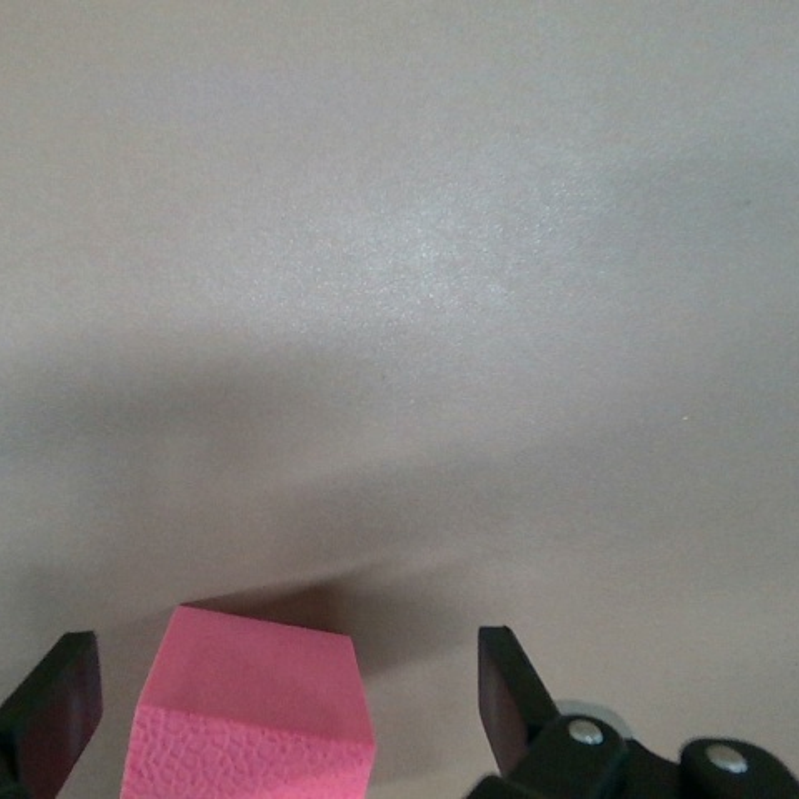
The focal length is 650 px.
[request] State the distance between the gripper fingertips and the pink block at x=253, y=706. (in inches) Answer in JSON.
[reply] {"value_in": 0.8}
